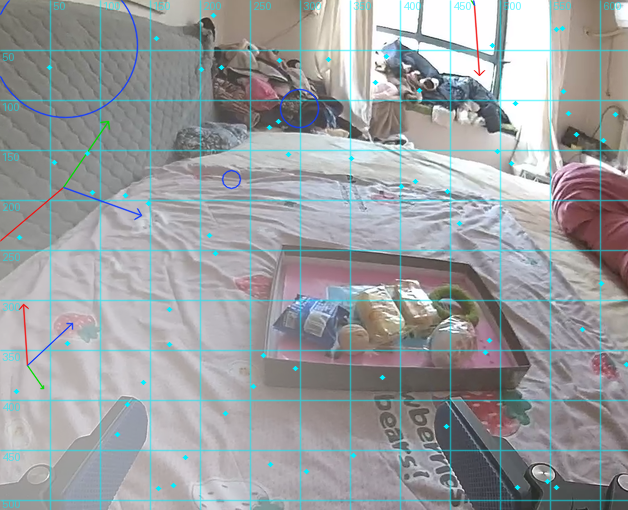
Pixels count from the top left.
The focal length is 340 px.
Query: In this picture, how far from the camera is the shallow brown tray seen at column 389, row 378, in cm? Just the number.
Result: 32.3
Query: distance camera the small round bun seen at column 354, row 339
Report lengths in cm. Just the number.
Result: 35.5
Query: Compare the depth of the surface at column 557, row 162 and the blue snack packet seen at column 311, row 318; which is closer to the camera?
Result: blue snack packet seen at column 311, row 318
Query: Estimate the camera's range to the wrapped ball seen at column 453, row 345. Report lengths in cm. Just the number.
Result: 33.0
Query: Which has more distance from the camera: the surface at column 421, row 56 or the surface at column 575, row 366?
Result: surface at column 421, row 56
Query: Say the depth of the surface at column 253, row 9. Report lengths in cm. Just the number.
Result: 215.6
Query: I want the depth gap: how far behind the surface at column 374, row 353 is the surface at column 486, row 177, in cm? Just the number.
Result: 96.9
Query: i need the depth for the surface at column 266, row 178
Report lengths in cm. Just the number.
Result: 85.2
